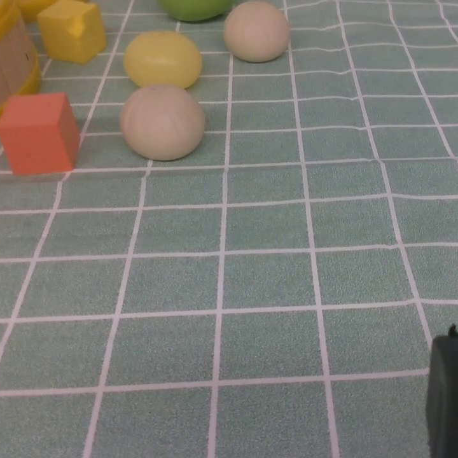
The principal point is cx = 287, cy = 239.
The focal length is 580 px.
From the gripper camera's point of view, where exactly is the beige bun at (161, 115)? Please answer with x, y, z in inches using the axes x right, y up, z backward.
(-3.0, 2.9, -13.6)
